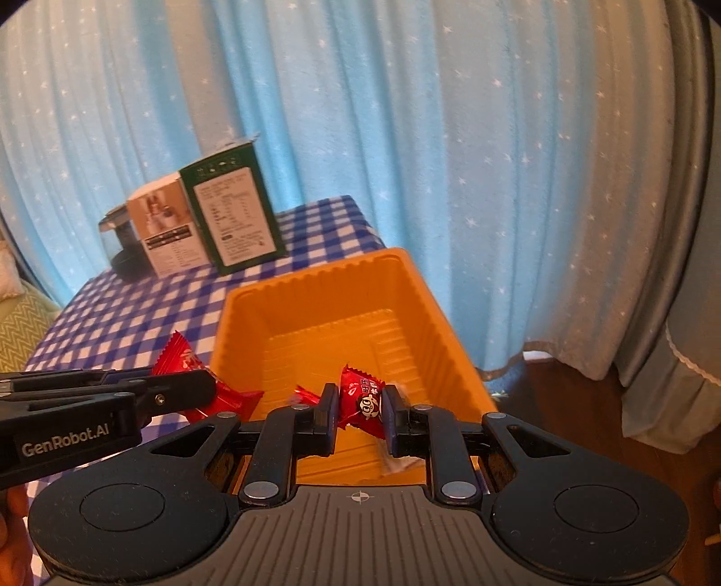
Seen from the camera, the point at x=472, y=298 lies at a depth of 95.9cm.
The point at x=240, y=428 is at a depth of 8.8cm.
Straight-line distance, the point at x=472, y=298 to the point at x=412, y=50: 69.5cm.
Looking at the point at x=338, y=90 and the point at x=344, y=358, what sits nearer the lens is the point at x=344, y=358.
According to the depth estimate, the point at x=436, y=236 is 86.9cm from the camera.
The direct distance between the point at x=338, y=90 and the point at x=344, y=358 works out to 59.7cm.
